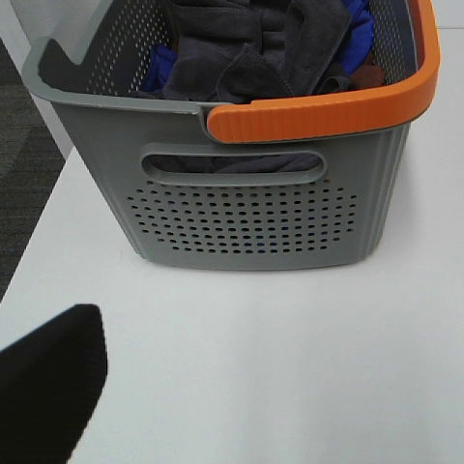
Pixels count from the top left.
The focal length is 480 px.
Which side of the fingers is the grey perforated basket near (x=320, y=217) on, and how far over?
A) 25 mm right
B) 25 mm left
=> A
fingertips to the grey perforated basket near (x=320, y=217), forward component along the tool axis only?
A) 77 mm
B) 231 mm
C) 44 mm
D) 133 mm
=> B
